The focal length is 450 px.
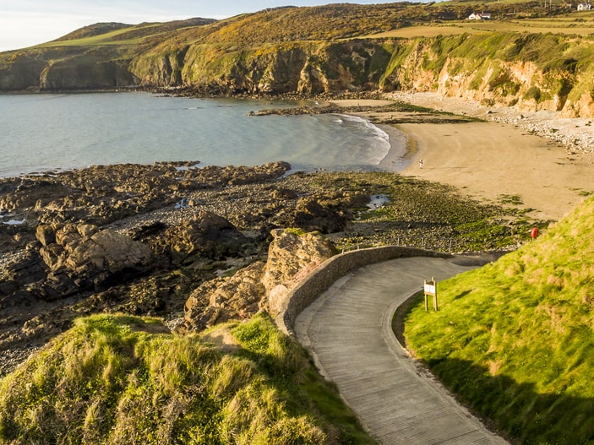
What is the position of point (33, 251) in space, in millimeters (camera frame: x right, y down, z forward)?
(-19194, 2226, 34971)

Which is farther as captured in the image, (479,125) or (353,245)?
(479,125)

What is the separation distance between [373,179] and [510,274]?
37.7m

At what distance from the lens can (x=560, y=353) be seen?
12.3 meters

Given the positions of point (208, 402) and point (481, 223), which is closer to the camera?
point (208, 402)

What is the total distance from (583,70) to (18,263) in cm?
8002

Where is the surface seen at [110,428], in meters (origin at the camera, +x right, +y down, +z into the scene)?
(-3.78, 4.21, 9.28)

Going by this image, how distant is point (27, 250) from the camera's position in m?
35.1

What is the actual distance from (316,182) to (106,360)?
4538cm

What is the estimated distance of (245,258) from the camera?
34.2m

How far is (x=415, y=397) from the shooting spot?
1287 centimetres

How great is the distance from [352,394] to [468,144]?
5901 centimetres

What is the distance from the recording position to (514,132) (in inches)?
2693

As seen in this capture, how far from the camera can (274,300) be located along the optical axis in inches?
802

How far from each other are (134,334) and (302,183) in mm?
44629

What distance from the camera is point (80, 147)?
80.1m

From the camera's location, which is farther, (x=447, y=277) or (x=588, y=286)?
(x=447, y=277)

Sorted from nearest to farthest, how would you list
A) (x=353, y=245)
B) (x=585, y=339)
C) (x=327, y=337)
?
(x=585, y=339) < (x=327, y=337) < (x=353, y=245)

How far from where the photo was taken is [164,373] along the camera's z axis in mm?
9505

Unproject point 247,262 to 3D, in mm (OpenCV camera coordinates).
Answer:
(-3575, 2979, 33563)

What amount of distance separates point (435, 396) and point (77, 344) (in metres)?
9.65

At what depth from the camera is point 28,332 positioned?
26.4 metres

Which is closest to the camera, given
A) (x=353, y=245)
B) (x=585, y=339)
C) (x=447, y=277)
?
(x=585, y=339)
